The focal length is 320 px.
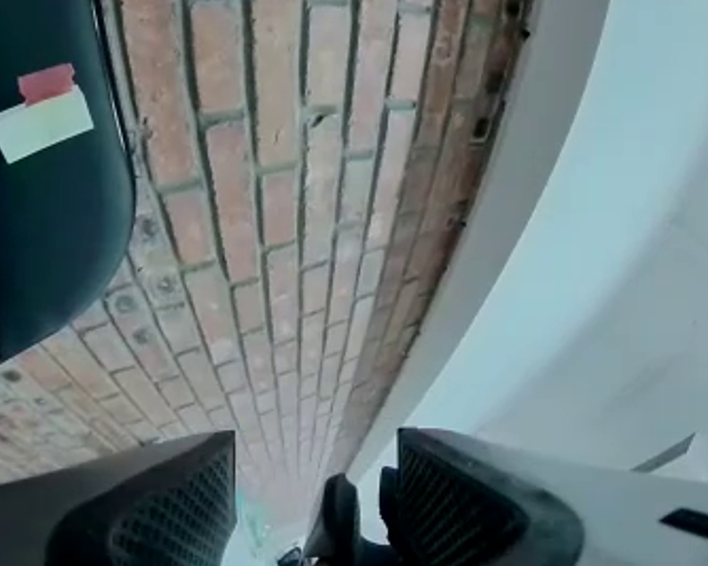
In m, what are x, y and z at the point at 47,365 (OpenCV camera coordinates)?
(-0.452, 0.129, 0.347)

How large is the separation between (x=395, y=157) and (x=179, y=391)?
21.92 inches

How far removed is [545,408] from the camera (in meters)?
2.320

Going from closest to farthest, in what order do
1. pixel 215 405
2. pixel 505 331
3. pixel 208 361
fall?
pixel 208 361 < pixel 215 405 < pixel 505 331

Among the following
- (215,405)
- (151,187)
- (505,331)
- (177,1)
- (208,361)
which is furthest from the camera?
(505,331)

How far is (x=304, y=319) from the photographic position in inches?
22.79

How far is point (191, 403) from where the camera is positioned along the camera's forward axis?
0.588 metres

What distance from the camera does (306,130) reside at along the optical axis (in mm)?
341

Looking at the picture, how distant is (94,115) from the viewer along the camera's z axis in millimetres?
188

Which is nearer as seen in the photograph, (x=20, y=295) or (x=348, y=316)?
(x=20, y=295)

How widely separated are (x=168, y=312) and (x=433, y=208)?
458 mm

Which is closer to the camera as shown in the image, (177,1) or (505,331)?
(177,1)

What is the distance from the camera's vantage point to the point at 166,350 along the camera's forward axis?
0.456 m

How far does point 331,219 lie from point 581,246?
60.9 cm

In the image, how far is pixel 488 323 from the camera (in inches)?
26.36

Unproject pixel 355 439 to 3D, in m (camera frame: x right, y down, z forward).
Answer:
(0.016, 0.720, 1.396)

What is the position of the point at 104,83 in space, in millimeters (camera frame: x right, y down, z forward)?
(-194, -161, 185)

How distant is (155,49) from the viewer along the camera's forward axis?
210 millimetres

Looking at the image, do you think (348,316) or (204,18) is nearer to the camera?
(204,18)

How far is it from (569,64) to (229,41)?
392 millimetres

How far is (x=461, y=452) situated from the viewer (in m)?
0.076

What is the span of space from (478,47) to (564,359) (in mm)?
2355

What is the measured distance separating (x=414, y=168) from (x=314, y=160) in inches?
6.58
